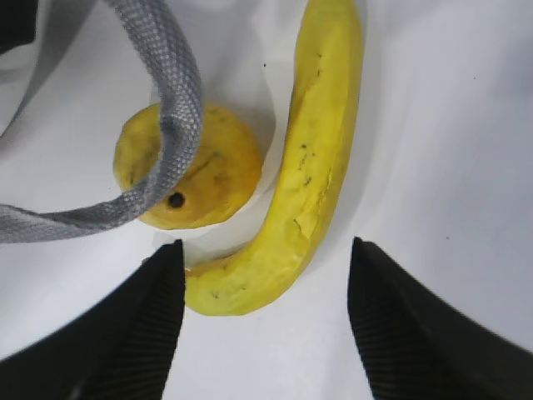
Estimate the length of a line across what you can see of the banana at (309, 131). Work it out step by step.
True span ≈ 17.1 cm
Edges: (228, 314), (359, 22)
Span in the image = √((359 − 228)² + (314 − 22)²) = 320 px
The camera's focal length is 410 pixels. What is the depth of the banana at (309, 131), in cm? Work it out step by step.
Depth = focal length × true span / span in the image = 410 × 17.1 / 320 = 21.9 cm
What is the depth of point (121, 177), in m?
0.193
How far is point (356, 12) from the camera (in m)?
0.210
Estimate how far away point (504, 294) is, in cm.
23.0
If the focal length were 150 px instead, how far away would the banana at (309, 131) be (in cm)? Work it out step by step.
Depth = focal length × true span / span in the image = 150 × 17.1 / 320 = 8.0 cm
